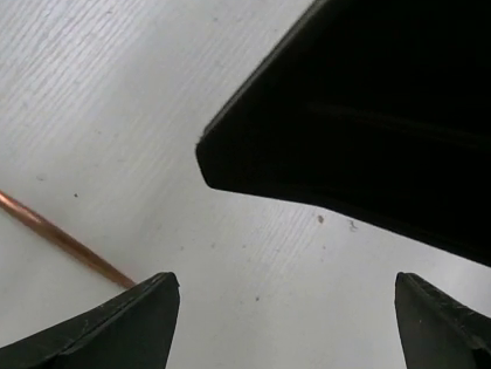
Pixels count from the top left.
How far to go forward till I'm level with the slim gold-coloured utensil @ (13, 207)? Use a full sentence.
The slim gold-coloured utensil @ (13, 207) lies ahead of the gripper tips, along the gripper axis, by 3.1 in.
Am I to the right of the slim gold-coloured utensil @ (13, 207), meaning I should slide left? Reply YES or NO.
YES.
